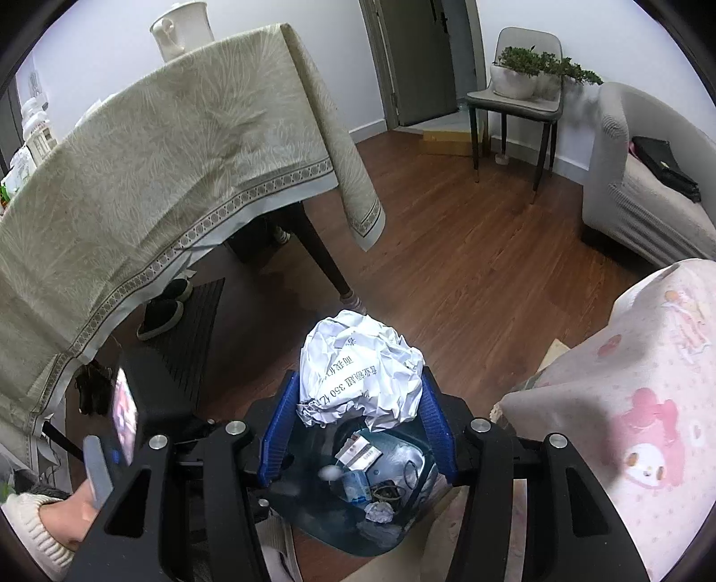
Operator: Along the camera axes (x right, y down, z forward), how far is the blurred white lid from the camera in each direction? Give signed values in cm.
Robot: [-5.5, 36.3, 51.3]
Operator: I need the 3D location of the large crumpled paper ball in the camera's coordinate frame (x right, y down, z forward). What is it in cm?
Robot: [0.1, 2.5, 9.6]
